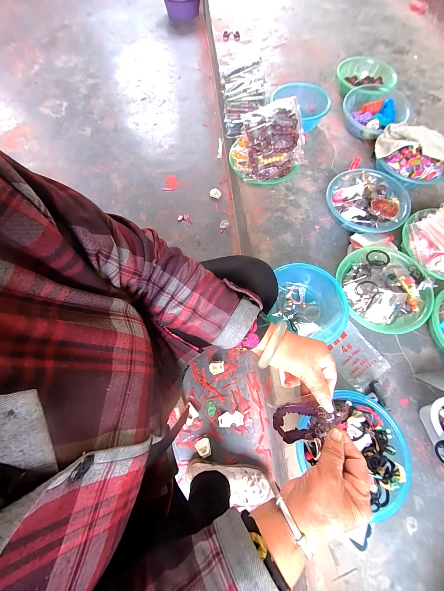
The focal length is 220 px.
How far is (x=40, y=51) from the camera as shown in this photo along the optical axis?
60.87 inches

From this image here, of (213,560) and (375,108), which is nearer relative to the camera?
(213,560)

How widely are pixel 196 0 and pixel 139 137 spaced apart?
3.160ft

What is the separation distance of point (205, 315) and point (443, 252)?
2.178 feet

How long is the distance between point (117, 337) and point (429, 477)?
73.9cm

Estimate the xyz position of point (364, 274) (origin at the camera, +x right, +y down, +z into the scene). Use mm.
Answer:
(384, -55, 579)

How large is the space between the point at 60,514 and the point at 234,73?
3.938 feet

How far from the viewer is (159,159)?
1107 mm

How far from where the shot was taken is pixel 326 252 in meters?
0.68

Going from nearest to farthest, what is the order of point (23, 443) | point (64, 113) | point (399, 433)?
point (23, 443), point (399, 433), point (64, 113)

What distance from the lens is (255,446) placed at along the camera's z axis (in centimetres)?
66.7

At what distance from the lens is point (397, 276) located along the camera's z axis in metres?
0.56

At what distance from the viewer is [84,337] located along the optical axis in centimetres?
17.5

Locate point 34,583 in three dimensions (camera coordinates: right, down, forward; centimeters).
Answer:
(-11.6, 17.9, 13.4)

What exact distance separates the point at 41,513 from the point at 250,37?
161.6 cm

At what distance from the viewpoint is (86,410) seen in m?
0.17

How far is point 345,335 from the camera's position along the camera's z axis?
1.942ft

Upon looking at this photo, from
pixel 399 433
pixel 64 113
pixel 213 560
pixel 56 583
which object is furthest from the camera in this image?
pixel 64 113

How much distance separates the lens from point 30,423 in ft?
0.41

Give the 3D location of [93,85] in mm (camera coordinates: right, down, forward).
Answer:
(-810, -1324, 1360)

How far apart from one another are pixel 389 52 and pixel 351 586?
6.368 ft

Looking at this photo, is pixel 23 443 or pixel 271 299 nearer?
pixel 23 443

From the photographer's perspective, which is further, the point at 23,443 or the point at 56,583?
the point at 56,583
